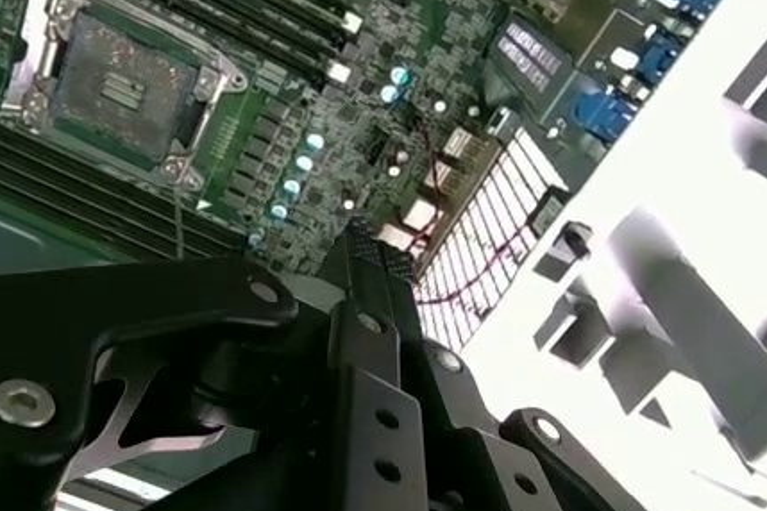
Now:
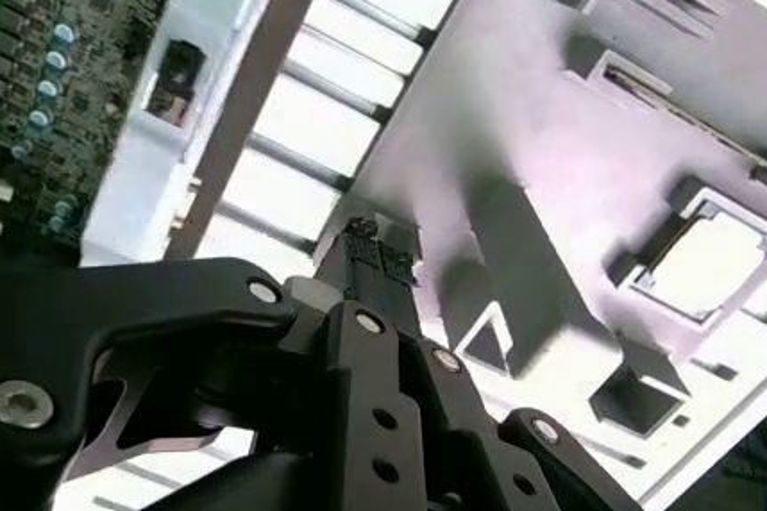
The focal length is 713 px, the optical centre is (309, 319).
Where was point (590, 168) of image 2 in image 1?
[757, 252]
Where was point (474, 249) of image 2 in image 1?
[647, 320]
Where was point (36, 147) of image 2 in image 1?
[267, 233]
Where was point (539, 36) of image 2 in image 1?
[726, 141]
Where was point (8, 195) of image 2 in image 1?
hidden
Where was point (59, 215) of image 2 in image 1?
hidden
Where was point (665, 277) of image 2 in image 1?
out of view
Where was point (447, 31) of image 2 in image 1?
hidden
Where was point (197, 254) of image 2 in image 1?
hidden
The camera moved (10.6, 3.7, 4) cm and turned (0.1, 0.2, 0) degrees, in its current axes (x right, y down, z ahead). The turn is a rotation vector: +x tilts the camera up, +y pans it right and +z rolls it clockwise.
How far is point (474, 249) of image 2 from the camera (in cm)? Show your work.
Match in image 1: (647, 320)
Lens distortion: small
Without the rotation = (647, 320) rotated by (-0.1, -0.2, 0) degrees = (644, 321)
Parallax in x = 644 - 474 = 170 px
Pixels from centre = 644 - 309 = 335 px
Depth = (focal length × move right - pixels from centre × move ahead) / parallax = (713 × 10.6 - 335 × 4) / 170 = (7557.8 - 1340) / 170 = 6217.8 / 170 = 36.6 cm
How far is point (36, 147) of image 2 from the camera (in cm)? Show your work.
Match in image 1: (267, 233)
Lens distortion: small
Without the rotation = (267, 233) rotated by (-0.1, -0.2, 0) degrees = (265, 234)
Parallax in x = 265 - 36 = 229 px
Pixels from centre = 265 - 309 = -44 px
Depth = (focal length × move right - pixels from centre × move ahead) / parallax = (713 × 10.6 - (-44) × 4) / 229 = (7557.8 - (-176)) / 229 = 7733.8 / 229 = 33.8 cm
